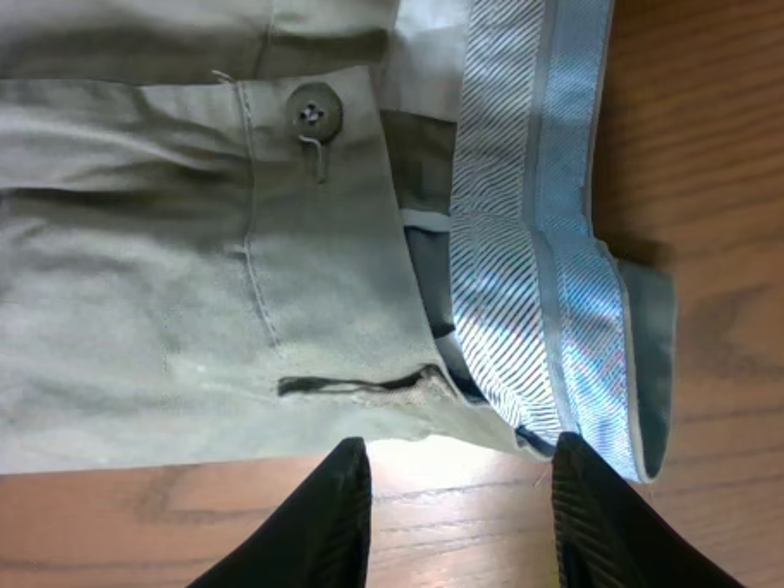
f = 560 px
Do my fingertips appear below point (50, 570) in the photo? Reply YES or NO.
NO

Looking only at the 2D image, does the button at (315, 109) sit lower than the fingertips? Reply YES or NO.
NO

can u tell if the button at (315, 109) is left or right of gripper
left

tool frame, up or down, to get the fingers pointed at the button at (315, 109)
up

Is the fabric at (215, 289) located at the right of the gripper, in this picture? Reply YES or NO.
NO

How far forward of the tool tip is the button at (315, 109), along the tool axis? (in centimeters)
roughly 10.2cm

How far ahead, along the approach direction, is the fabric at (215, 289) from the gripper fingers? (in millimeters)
roughly 90mm

